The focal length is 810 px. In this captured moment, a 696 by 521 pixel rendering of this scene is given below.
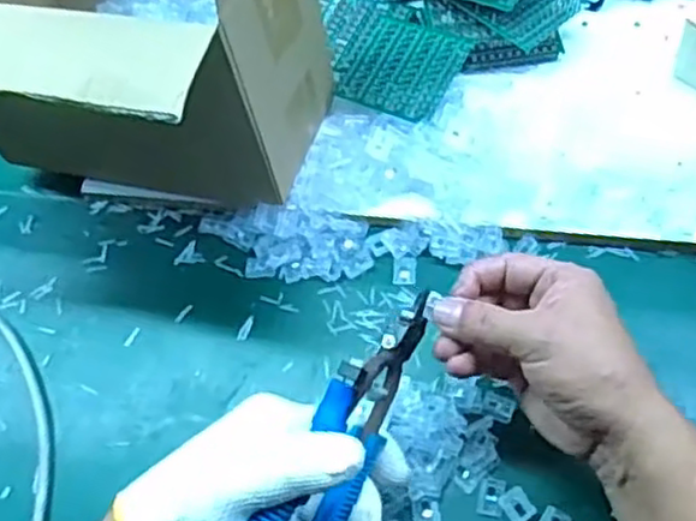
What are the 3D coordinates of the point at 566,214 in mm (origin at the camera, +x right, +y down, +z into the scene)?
(158, -33, 565)

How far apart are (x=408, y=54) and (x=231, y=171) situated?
166 millimetres

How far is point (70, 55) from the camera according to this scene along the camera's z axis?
47.8cm

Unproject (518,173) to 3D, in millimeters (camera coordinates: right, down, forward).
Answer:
(125, -64, 575)

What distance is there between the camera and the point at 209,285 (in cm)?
60.2

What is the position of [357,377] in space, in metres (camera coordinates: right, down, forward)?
(0.007, 0.061, 0.439)

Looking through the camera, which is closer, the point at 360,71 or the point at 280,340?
the point at 280,340

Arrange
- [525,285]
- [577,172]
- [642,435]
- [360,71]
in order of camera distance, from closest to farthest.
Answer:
1. [642,435]
2. [525,285]
3. [577,172]
4. [360,71]

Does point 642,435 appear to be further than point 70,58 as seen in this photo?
No

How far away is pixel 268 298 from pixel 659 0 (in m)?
0.43

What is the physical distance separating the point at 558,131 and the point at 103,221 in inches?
13.80

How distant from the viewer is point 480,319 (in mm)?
442

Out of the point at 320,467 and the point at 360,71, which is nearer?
the point at 320,467

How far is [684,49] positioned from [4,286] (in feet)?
1.75

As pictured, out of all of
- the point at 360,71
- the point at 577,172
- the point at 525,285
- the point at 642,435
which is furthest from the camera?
the point at 360,71

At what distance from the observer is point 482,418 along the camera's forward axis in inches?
20.29

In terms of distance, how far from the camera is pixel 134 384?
0.58 meters

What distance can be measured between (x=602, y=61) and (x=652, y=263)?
0.19 m

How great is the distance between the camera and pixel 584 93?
0.62 meters

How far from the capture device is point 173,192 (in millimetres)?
649

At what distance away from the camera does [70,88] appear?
18.38 inches

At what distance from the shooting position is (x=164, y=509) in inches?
17.01

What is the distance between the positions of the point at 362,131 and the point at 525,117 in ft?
0.42
